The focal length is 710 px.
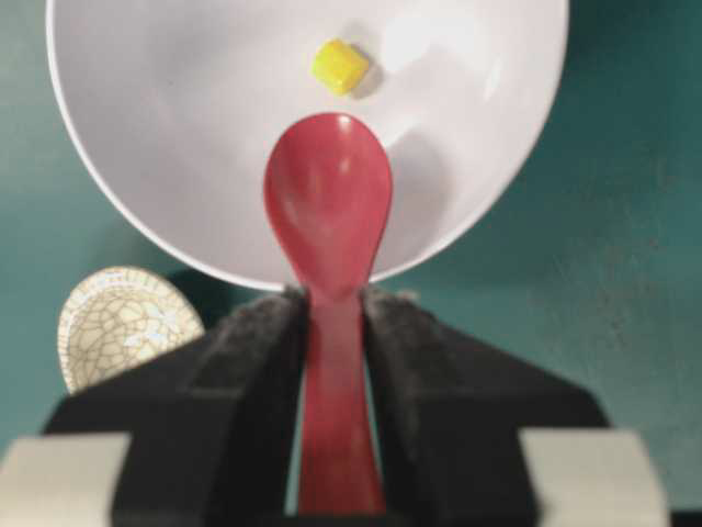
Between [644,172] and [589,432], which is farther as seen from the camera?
[644,172]

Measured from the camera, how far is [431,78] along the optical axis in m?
0.25

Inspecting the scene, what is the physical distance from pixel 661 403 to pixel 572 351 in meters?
0.04

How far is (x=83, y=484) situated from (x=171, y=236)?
0.526ft

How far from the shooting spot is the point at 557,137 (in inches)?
10.24

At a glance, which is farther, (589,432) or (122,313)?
(122,313)

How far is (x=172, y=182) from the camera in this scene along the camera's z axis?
238 millimetres

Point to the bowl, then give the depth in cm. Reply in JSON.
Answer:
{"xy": [166, 164], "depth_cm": 24.1}

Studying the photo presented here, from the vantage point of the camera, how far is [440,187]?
0.23 meters

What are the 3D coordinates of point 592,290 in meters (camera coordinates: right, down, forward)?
(0.092, 0.006, 0.268)

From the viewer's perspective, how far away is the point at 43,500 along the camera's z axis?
0.07 m

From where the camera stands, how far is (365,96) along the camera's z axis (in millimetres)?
254

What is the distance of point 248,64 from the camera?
260 millimetres

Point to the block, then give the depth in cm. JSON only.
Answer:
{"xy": [339, 66], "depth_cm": 24.3}

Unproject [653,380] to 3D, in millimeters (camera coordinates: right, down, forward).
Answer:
(116, 40, 270)

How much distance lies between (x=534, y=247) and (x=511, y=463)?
0.20 metres

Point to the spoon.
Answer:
(328, 209)

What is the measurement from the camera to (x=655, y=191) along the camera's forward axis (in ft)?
0.84
